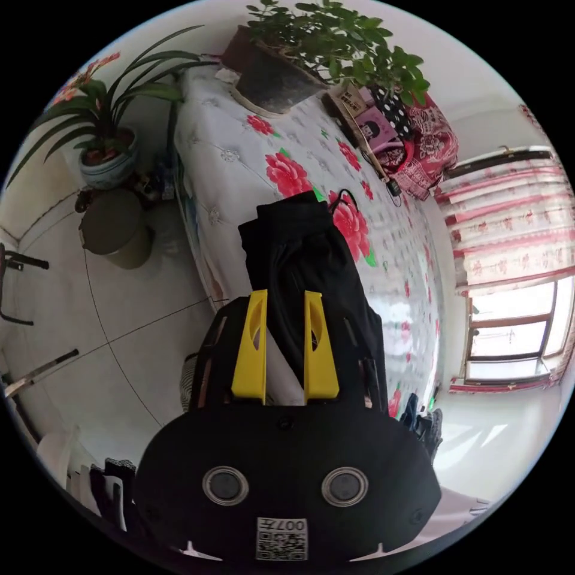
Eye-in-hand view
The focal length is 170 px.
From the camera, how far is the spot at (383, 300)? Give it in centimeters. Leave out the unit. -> 55.5
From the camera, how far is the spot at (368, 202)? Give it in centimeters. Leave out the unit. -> 57.9
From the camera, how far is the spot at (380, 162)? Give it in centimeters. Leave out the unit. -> 71.8
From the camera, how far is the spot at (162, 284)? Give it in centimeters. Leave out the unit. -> 86.9
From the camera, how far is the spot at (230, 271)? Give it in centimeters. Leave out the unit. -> 28.3
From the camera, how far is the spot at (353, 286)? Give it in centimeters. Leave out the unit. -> 36.0
